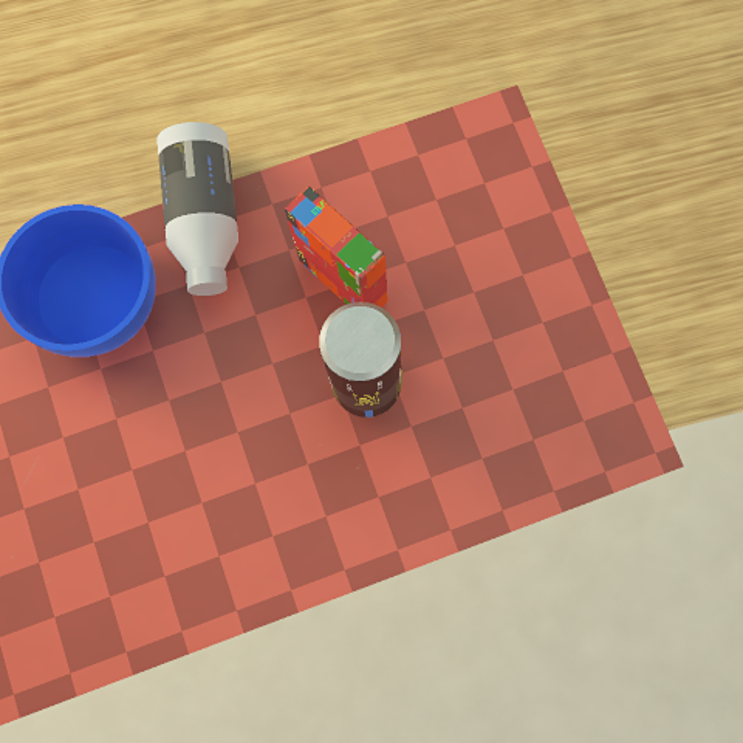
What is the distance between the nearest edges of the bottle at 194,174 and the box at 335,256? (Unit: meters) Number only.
0.046
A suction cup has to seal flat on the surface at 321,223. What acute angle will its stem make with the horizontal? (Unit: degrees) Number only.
90
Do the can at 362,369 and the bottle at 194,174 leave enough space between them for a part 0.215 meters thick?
No
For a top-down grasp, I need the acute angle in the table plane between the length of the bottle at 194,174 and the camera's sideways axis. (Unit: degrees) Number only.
82
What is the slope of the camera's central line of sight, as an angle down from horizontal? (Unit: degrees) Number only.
76
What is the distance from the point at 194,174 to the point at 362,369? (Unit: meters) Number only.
0.230
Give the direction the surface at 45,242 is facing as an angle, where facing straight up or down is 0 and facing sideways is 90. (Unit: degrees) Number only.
78
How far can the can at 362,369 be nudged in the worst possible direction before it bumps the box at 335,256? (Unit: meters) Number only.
0.023
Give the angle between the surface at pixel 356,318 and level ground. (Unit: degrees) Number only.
0
